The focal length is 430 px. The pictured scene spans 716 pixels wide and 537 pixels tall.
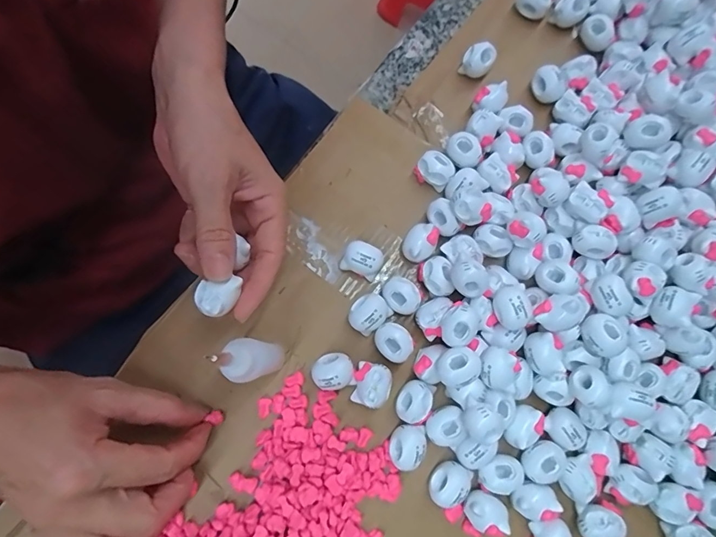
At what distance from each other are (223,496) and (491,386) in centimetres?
17.7

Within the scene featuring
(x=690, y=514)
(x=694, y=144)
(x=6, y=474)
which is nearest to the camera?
(x=6, y=474)

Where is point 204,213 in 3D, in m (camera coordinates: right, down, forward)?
(-0.083, -0.030, 0.233)

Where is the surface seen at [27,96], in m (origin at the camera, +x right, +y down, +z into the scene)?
(-0.172, -0.089, 0.223)

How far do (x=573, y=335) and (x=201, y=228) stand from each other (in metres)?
0.23

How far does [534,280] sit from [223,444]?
222 millimetres

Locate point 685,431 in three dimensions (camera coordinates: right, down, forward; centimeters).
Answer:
(19.5, 9.7, 25.6)

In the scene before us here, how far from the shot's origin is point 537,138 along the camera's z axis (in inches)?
11.62

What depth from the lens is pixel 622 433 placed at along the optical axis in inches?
10.34

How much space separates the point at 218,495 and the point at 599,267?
28.1 centimetres

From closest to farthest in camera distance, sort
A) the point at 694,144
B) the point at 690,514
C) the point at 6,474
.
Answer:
the point at 6,474 < the point at 690,514 < the point at 694,144

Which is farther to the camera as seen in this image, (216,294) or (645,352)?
(645,352)

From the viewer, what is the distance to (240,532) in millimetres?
248

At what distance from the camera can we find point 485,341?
0.901 feet

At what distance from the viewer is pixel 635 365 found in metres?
0.27

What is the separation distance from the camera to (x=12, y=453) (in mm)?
201

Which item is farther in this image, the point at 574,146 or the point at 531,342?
the point at 574,146

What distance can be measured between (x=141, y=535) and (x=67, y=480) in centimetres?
4.9

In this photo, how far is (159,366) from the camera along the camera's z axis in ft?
0.91

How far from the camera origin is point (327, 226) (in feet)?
0.98

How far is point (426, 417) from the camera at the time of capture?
26.5 centimetres

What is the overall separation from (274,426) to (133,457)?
0.08 m
